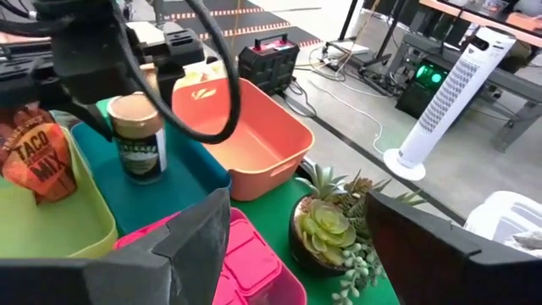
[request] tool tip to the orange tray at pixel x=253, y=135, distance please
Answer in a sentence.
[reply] The Euclidean distance from the gripper fingertips to the orange tray at pixel x=253, y=135 is 393 mm.
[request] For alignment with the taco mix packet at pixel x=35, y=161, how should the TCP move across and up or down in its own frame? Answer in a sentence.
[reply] Aligning the claw with the taco mix packet at pixel x=35, y=161 in the gripper frame takes 274 mm left and 57 mm down.
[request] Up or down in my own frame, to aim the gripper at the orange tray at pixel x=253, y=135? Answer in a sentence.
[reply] In the gripper's frame, pointing straight at the orange tray at pixel x=253, y=135 requires the gripper to move down.
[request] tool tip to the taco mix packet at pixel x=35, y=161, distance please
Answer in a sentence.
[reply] The Euclidean distance from the gripper fingertips to the taco mix packet at pixel x=35, y=161 is 333 mm.
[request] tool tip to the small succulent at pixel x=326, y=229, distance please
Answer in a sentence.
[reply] The Euclidean distance from the gripper fingertips to the small succulent at pixel x=326, y=229 is 200 mm.
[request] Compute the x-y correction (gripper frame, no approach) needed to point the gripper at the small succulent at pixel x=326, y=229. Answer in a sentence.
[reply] In gripper coordinates, pointing the fingers straight at the small succulent at pixel x=326, y=229 calls for a shift of 44 mm right and 123 mm down.
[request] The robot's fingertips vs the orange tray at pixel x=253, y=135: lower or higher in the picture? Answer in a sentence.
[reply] The robot's fingertips are lower in the picture.
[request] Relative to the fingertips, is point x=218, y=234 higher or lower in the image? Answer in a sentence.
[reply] In the image, point x=218, y=234 appears lower than the fingertips.
